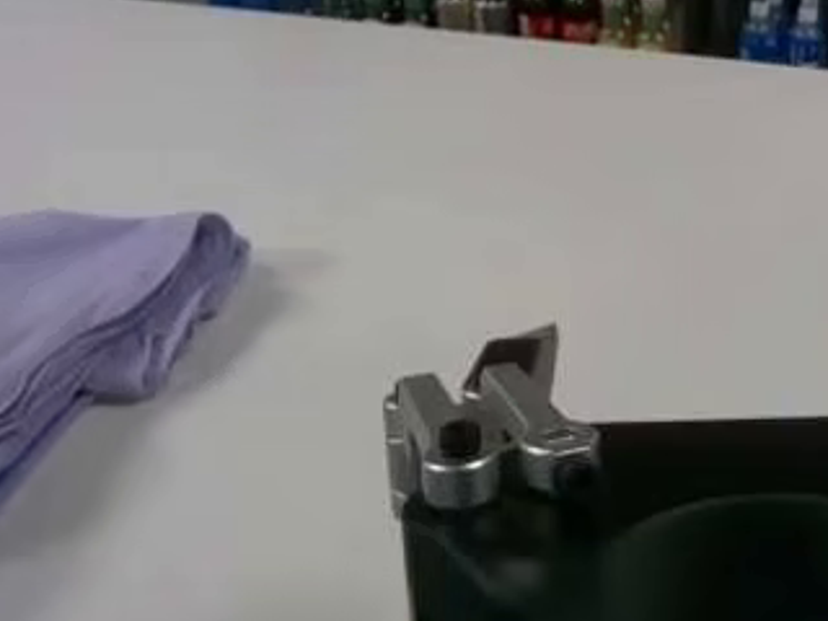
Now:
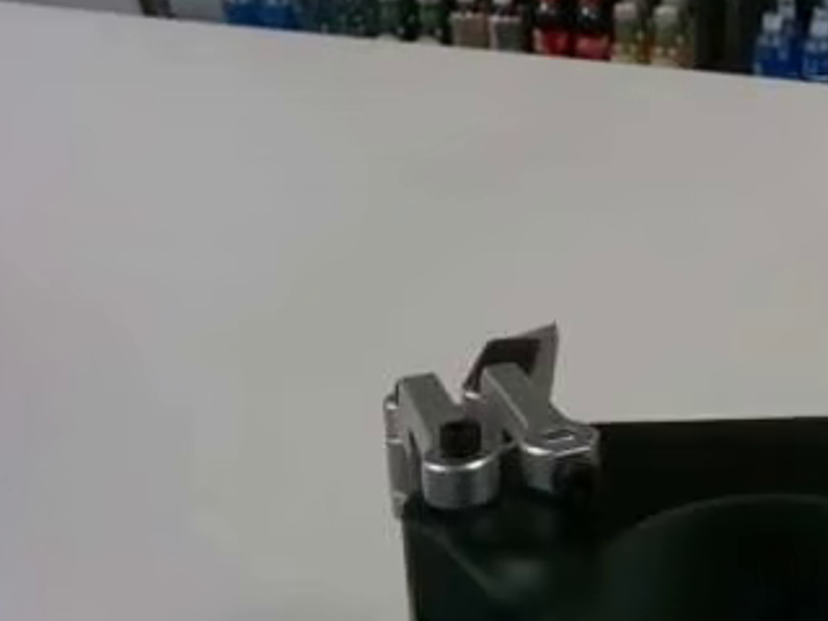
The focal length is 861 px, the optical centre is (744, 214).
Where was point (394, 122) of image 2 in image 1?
[380, 105]
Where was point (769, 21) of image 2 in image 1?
[757, 8]
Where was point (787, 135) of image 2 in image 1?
[774, 119]
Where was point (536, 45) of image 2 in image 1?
[523, 29]
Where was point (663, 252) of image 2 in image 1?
[650, 234]
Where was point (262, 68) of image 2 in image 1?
[246, 50]
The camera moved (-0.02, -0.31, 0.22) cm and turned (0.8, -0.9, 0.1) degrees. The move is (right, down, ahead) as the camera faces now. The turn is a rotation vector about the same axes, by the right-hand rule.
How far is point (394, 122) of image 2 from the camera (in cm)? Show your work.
Match in image 1: (380, 105)
Lens distortion: small
Without the rotation = (380, 105) rotated by (-0.8, 0.9, -0.1) degrees = (396, 118)
Shift in y = 118 − 122 = -4 px, too small to triangulate
Estimated depth ≈ 55.2 cm
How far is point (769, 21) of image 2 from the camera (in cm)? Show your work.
Match in image 1: (757, 8)
Lens distortion: small
Without the rotation = (757, 8) rotated by (-0.8, 0.9, -0.1) degrees = (770, 21)
Shift in x = 770 − 769 = 1 px, too small to triangulate
Estimated depth ≈ 145.6 cm
